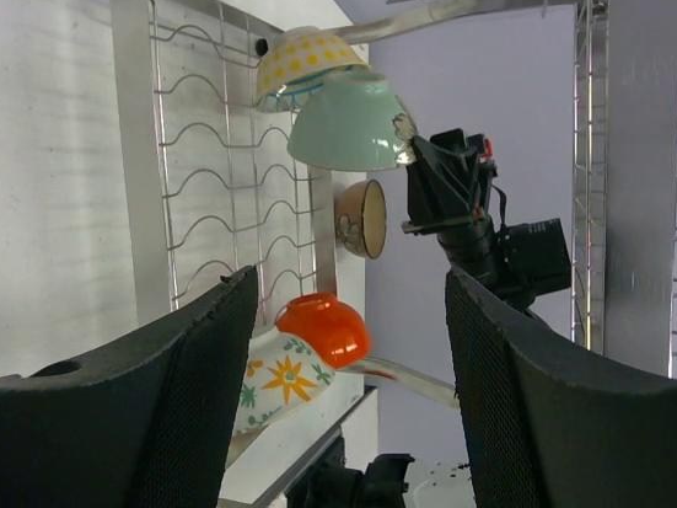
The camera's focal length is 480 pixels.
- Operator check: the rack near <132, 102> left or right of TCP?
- Horizontally, the rack near <132, 102> is offset from the gripper to the left.
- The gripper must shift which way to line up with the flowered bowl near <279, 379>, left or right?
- With respect to the fingers, the flowered bowl near <279, 379> is located on the left.
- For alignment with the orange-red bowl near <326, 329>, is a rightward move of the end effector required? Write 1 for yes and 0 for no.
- 0
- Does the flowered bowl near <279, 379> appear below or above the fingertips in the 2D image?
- The flowered bowl near <279, 379> appears below the fingertips in the 2D image.
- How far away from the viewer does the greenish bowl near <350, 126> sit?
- From where the picture was taken, the greenish bowl near <350, 126> is about 37.9cm away.
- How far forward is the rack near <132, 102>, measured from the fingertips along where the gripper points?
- The axial distance from the jaws to the rack near <132, 102> is 17.3cm.
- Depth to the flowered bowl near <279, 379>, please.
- From where the picture was taken, the flowered bowl near <279, 379> is about 35.5cm away.
